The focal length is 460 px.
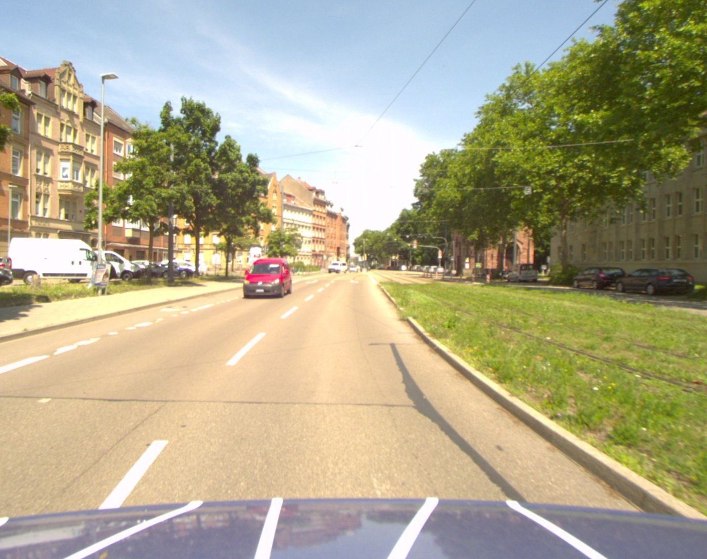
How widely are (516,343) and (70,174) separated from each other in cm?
4276

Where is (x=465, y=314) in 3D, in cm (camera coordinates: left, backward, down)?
(-279, -1289, 93)

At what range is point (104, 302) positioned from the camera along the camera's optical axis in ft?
50.2

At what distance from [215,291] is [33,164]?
83.2 ft

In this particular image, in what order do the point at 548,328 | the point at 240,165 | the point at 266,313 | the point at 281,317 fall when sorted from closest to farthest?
1. the point at 548,328
2. the point at 281,317
3. the point at 266,313
4. the point at 240,165

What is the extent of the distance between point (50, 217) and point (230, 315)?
33.1m

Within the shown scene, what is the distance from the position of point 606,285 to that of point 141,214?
91.4 feet

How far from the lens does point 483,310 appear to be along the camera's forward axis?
14396 millimetres

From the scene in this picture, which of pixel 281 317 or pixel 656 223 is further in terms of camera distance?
pixel 656 223

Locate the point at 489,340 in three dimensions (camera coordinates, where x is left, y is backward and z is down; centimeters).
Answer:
(-230, -873, 108)

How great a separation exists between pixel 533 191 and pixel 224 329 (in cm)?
2736

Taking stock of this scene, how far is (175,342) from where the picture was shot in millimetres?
9322

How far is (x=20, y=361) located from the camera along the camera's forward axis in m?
7.14

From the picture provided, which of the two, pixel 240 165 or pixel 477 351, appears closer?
pixel 477 351

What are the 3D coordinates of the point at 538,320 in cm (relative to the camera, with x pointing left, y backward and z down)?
(-450, -1266, 102)

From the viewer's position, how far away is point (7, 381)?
5.95 meters

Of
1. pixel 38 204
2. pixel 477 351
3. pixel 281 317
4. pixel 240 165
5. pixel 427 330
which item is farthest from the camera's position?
pixel 38 204

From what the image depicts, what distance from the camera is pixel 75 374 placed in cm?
645

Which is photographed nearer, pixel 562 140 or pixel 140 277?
pixel 140 277

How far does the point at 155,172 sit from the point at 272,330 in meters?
13.9

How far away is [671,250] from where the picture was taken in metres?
43.1

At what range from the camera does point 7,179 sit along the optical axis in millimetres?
31442

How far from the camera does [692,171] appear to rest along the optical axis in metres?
40.3
